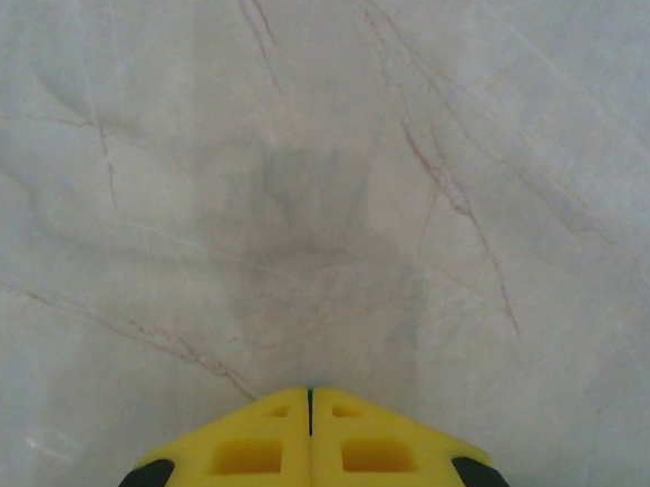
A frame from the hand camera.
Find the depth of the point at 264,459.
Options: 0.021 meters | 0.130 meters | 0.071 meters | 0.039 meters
0.071 meters
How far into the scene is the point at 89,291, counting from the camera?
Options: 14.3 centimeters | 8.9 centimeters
8.9 centimeters
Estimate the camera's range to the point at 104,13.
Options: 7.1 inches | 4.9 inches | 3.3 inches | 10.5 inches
3.3 inches
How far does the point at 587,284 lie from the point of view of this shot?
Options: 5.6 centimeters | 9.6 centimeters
9.6 centimeters
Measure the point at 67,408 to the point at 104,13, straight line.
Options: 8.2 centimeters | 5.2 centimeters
8.2 centimeters
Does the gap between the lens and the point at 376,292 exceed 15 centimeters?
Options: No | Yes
No
